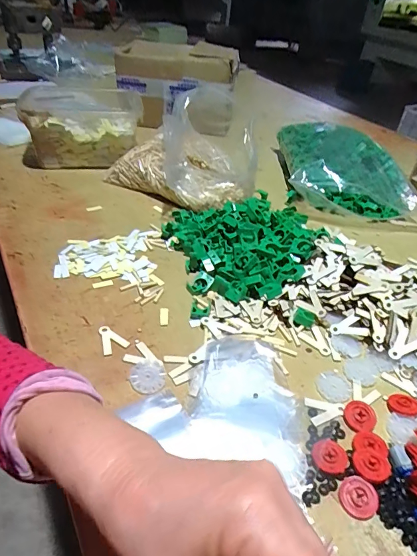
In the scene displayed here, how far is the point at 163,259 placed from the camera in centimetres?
59.4

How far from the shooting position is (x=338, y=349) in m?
0.482

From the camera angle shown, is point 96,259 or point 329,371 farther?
point 96,259

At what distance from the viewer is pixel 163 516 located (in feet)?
0.552

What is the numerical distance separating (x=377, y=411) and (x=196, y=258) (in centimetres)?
30.3

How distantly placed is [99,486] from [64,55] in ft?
4.714

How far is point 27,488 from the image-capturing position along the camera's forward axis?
3.104ft

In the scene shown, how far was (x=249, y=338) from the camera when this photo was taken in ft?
1.574

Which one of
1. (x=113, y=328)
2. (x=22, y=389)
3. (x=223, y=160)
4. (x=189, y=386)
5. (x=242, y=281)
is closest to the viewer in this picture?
(x=22, y=389)

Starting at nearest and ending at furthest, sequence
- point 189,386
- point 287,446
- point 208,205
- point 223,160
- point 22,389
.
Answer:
point 22,389 → point 287,446 → point 189,386 → point 208,205 → point 223,160

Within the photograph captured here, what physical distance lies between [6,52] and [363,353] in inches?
55.14

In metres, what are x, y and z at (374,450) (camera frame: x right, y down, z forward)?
(0.160, 0.167, 0.373)

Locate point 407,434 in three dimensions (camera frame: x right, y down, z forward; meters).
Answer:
(0.203, 0.160, 0.393)

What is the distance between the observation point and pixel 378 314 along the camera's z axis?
0.494m

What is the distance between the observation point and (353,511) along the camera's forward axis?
0.336 metres

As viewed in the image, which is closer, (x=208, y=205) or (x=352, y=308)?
(x=352, y=308)

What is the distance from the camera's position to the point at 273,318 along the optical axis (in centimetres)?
50.7

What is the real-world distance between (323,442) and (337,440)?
0.019 m

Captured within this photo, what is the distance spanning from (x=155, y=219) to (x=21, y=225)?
0.711 ft

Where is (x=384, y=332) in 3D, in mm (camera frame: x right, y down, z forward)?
(220, 68, 481)

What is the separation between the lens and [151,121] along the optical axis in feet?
3.254

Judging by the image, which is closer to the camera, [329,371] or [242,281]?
[329,371]

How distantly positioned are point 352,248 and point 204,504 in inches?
17.88
